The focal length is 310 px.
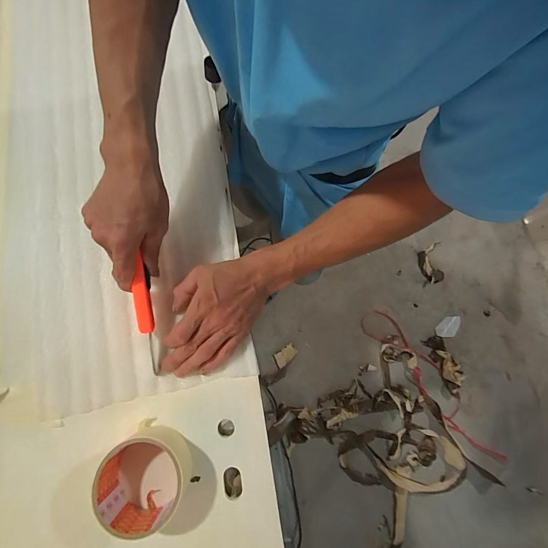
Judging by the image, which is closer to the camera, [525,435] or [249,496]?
[249,496]

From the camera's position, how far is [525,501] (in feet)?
3.86

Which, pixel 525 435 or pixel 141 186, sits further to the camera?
pixel 525 435

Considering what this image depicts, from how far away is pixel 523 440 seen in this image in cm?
119.6

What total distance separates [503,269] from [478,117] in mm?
1461

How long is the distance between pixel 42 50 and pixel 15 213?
26.6cm

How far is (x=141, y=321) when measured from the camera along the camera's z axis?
34.5cm

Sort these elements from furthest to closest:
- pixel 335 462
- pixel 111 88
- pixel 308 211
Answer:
1. pixel 335 462
2. pixel 308 211
3. pixel 111 88

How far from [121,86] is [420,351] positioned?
1291 mm

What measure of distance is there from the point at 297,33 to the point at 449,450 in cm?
139.4

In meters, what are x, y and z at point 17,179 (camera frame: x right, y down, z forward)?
(-0.344, -0.126, 0.414)

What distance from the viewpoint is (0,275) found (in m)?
0.38

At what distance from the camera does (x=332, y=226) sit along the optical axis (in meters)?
0.35

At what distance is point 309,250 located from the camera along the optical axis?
1.171 feet

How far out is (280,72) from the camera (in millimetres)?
247

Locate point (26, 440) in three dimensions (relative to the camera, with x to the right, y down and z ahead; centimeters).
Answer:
(-27.4, 18.4, 34.2)

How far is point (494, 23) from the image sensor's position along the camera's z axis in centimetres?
16.3

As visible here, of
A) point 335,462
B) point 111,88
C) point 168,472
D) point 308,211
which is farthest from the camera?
point 335,462

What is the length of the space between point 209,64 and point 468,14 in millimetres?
372

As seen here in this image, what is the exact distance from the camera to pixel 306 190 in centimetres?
45.6

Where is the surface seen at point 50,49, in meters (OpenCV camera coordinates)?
(-0.337, -0.338, 0.467)

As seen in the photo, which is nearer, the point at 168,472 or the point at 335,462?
the point at 168,472

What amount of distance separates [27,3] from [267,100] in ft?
1.74
